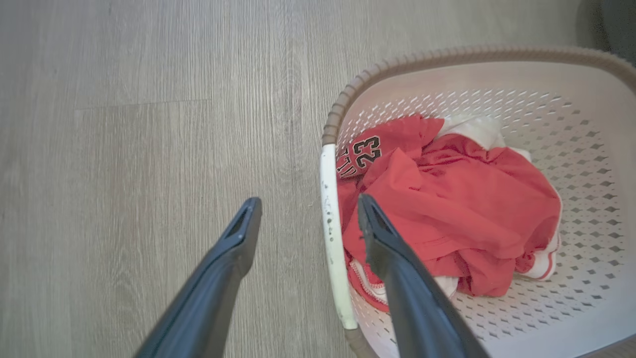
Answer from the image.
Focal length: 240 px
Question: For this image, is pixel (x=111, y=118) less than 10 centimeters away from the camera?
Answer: no

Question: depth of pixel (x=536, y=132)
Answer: approximately 26.3 centimeters

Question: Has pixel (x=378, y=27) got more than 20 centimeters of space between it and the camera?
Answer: yes

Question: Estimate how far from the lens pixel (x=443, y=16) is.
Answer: approximately 37.4 centimeters

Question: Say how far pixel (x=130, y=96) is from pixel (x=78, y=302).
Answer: approximately 27.0 centimeters

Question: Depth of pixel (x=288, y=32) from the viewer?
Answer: approximately 35.6 centimeters

